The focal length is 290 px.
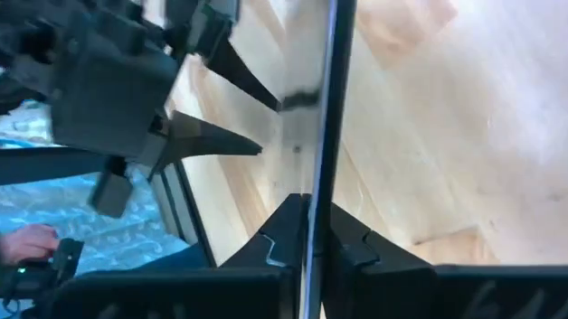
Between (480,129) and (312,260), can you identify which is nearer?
(312,260)

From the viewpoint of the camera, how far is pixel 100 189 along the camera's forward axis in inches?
7.01

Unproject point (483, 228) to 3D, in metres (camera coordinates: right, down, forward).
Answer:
(0.094, 0.033, 0.137)

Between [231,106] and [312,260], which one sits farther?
[231,106]

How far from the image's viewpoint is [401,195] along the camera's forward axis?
163 mm

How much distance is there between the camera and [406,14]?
15.6 cm

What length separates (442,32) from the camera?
0.475 feet

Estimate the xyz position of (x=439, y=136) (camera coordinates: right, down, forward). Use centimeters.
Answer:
(7.9, -1.2, 14.8)

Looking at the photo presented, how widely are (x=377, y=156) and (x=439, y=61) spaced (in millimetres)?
58

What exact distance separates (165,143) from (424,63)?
0.499ft

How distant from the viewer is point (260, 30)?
9.06 inches

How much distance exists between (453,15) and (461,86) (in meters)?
0.034

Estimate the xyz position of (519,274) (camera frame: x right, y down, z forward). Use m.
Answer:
(0.027, 0.013, 0.034)

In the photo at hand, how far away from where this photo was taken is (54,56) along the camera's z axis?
14.3cm

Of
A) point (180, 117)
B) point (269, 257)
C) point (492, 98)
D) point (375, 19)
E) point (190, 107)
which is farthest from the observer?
point (190, 107)

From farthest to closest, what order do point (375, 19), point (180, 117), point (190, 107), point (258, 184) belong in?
point (190, 107)
point (258, 184)
point (180, 117)
point (375, 19)

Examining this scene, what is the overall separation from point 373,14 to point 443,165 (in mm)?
94

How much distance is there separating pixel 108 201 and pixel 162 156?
4.4 centimetres

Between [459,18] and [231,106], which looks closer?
[459,18]

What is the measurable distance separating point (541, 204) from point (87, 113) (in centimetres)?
20.3

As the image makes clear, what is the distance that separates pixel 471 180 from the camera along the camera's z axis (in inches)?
5.49

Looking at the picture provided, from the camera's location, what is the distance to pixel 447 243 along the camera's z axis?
0.148 m

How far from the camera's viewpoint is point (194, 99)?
0.985ft
